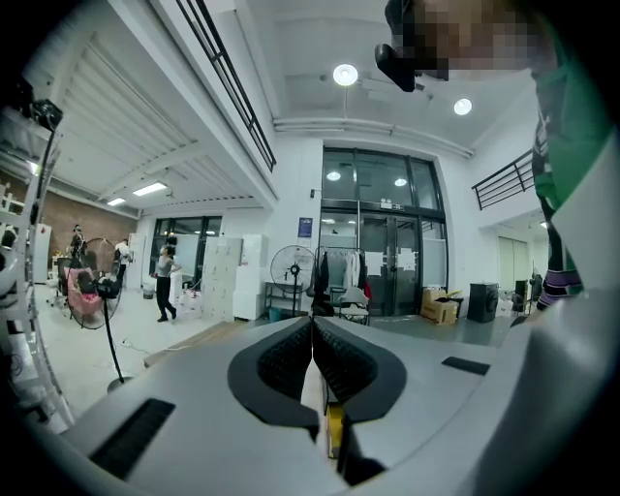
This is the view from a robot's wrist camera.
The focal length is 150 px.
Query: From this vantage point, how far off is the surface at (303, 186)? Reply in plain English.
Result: Looks like 348cm.
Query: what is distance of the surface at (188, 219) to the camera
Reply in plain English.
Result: Roughly 400cm from the viewpoint.
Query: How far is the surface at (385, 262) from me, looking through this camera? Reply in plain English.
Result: I'd estimate 346cm.
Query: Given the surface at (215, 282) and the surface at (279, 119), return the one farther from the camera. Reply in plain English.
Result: The surface at (279, 119) is further away.
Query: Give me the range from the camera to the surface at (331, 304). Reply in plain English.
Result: Roughly 327cm.
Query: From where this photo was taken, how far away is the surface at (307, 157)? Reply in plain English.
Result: The depth is 359cm.
